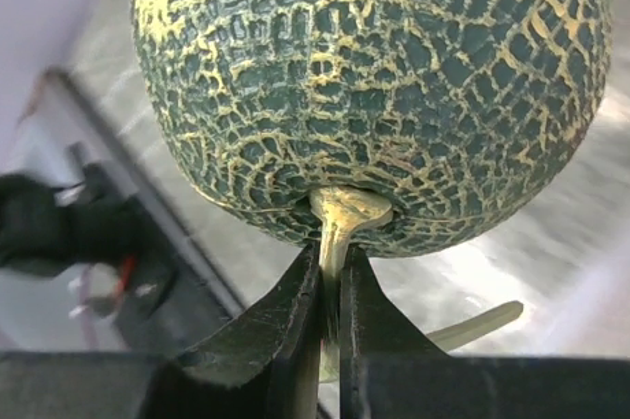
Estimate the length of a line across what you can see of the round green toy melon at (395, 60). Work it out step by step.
Actual size ~ 9.9 cm
Endpoints: (139, 60), (608, 60)
Size in the image = 608 - 139 = 469 px
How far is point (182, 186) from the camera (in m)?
0.534
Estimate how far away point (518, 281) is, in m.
0.335
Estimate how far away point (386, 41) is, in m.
0.094
